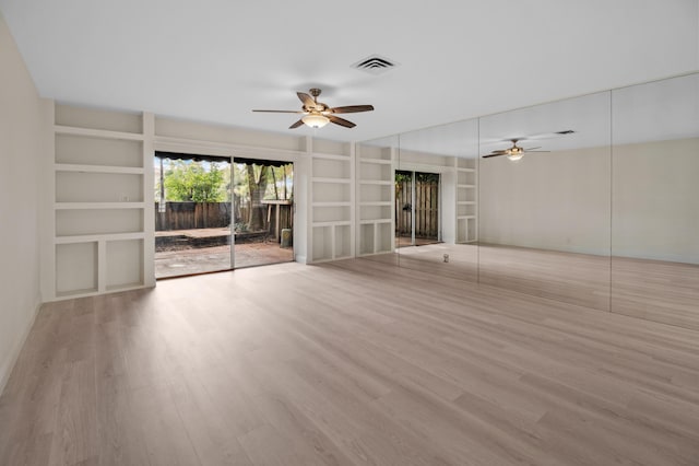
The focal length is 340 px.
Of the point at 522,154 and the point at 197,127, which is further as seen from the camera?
the point at 197,127

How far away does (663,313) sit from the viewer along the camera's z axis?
138 inches

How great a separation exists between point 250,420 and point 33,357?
208cm

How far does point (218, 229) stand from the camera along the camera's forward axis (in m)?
6.07

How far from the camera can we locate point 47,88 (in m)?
3.89

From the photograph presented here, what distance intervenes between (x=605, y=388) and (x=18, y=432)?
338cm

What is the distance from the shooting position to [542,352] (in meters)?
2.75

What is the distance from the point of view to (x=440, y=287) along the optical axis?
4930mm

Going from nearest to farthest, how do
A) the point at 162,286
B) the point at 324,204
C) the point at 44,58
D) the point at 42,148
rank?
the point at 44,58 → the point at 42,148 → the point at 162,286 → the point at 324,204

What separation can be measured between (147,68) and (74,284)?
310 cm

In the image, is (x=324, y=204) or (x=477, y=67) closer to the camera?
(x=477, y=67)

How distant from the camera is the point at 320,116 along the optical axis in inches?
161

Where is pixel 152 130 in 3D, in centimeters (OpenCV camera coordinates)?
(-283, -147, 494)

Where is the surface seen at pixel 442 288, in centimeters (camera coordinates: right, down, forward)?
(132, 78, 487)

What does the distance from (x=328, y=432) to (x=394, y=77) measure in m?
3.34

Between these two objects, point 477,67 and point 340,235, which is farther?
point 340,235

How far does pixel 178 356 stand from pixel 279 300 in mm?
1660

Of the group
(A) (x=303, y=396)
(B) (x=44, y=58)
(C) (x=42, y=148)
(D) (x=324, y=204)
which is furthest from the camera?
(D) (x=324, y=204)

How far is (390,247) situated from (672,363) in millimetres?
5217

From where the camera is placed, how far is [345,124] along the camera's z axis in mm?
4508

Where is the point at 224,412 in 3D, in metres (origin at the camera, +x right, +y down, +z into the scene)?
(-0.71, 1.02, 1.95)

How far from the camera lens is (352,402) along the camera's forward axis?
2.06 m

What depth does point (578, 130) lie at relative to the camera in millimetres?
4133
